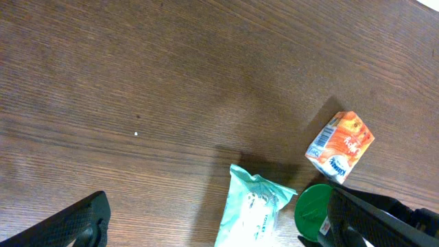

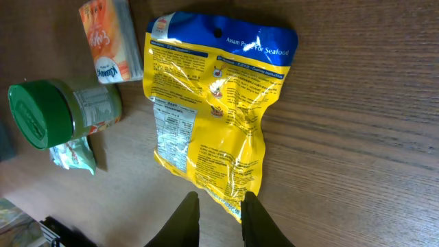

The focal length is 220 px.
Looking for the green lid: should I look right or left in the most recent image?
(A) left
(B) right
A

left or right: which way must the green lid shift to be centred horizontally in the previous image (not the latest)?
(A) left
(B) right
A

